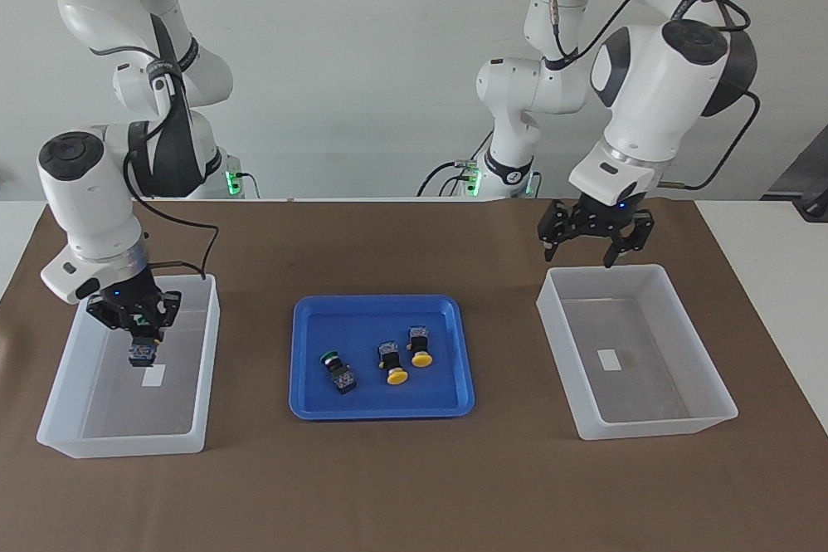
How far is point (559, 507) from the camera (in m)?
0.837
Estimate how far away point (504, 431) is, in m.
0.910
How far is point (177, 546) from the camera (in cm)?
78.8
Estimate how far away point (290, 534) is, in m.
0.804
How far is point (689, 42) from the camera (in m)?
0.525
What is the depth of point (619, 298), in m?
1.080
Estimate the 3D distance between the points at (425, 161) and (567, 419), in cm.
127.6
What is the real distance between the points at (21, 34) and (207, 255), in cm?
100.5
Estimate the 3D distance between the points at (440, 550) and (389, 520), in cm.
8.9
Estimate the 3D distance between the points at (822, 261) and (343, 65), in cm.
137.4
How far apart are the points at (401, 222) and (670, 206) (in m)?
0.669
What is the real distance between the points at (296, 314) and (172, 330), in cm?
24.8
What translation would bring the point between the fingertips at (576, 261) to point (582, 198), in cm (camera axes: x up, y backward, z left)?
8.0, 9.4, 3.1
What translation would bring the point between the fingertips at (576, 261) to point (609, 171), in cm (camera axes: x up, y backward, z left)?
9.6, 18.0, 3.6
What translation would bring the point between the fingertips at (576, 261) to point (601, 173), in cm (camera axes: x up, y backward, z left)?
9.5, 17.9, 4.5
